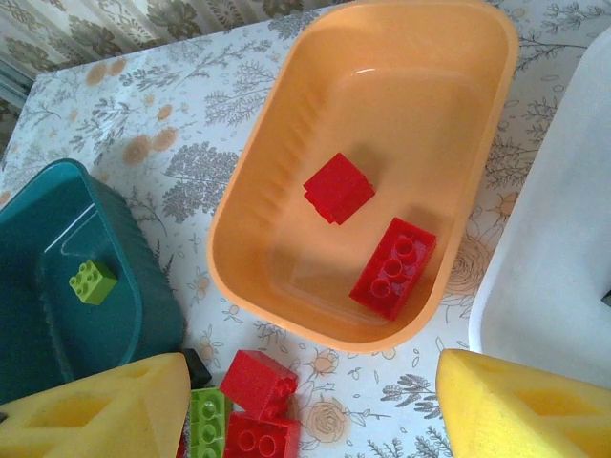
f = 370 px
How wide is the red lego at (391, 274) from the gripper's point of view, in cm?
3.4 cm
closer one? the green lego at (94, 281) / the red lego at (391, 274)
The red lego
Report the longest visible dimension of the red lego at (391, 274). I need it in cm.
6.3 cm
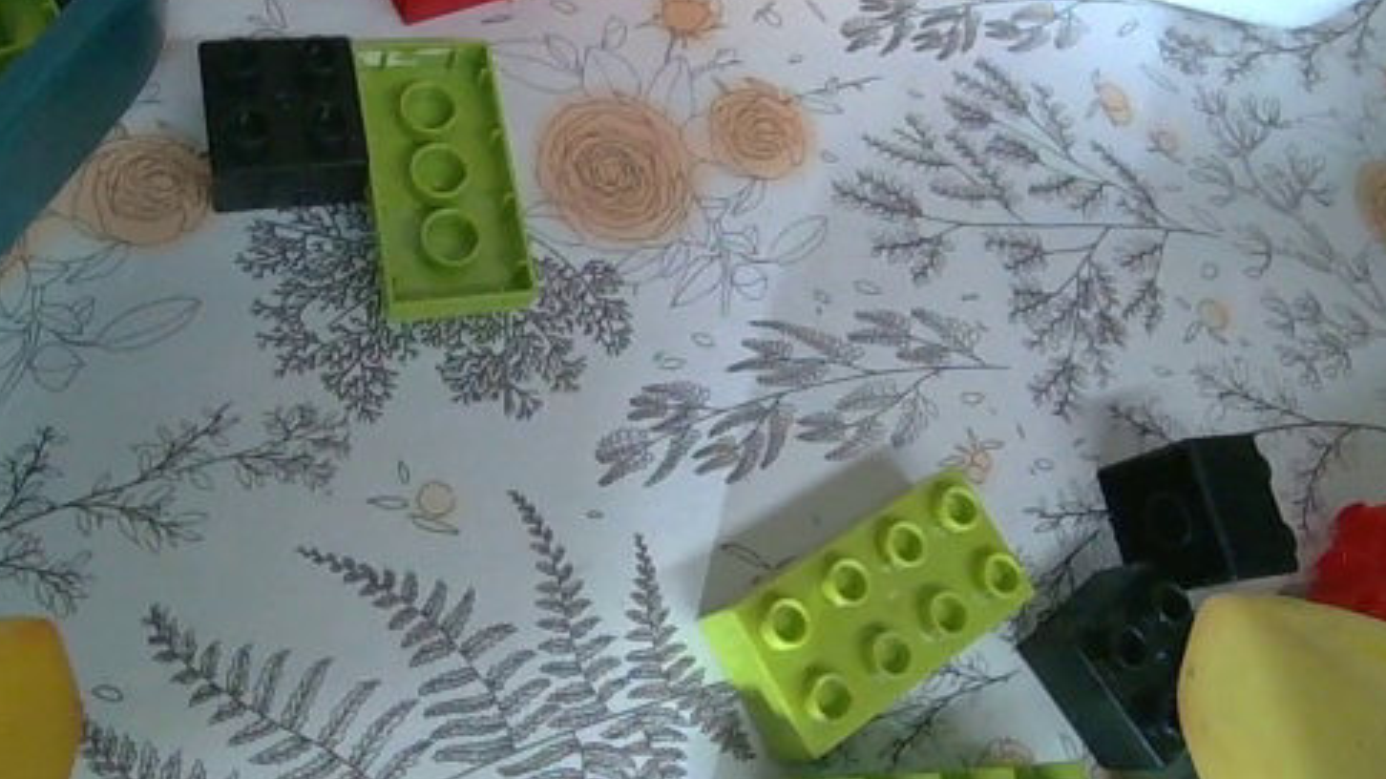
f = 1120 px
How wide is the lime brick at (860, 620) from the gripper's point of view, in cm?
3.0 cm
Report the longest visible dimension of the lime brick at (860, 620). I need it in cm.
6.5 cm
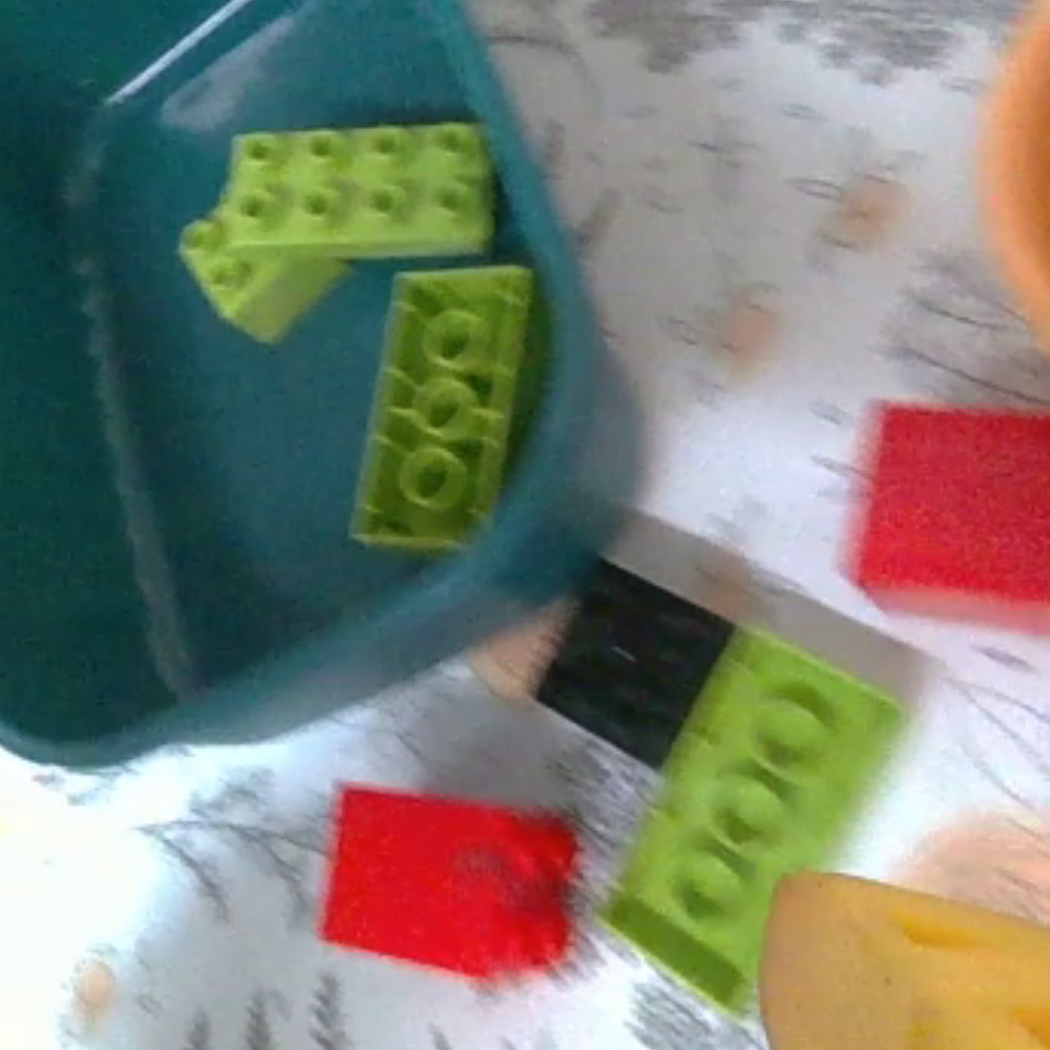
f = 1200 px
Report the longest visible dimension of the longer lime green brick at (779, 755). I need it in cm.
6.3 cm
